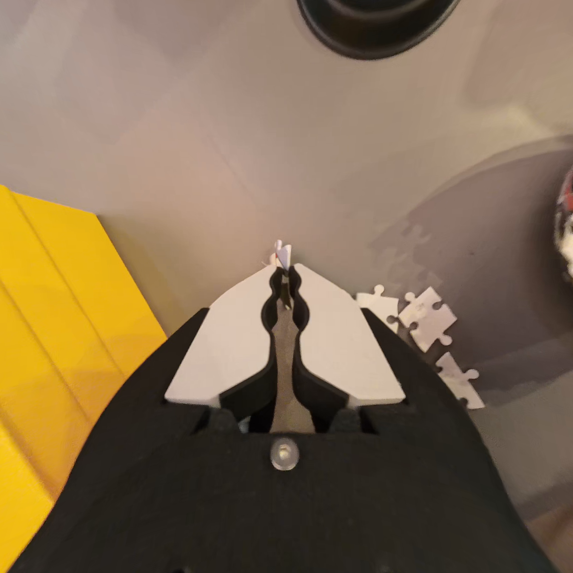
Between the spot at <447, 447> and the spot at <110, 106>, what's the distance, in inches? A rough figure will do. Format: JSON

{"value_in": 10}

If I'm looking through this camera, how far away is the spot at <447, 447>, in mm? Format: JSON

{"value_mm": 53}

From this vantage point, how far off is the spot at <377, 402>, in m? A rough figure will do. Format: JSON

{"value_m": 0.06}

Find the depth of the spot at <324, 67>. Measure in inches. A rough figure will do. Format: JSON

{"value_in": 5}

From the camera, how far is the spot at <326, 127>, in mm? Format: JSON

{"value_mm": 144}

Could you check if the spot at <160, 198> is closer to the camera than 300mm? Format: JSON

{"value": true}

